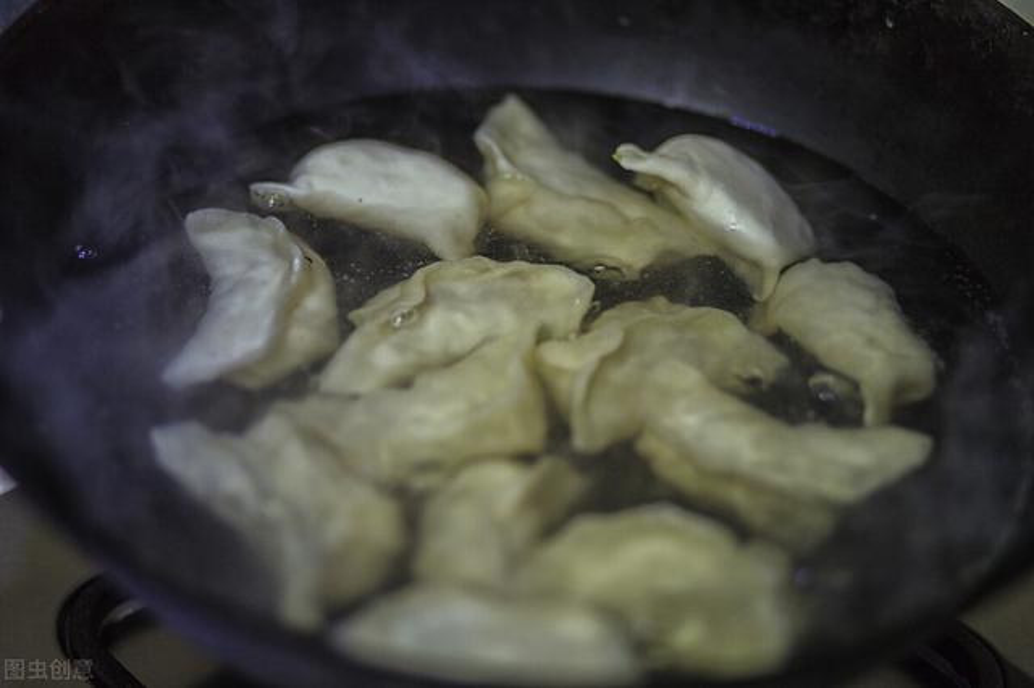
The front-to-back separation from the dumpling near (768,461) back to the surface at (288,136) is 13.4 cm.
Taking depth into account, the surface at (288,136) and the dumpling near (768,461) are 22.5 cm apart.
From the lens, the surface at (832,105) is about 59.6 cm away.
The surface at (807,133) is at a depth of 60.2 cm.
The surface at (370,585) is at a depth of 42.2 cm.
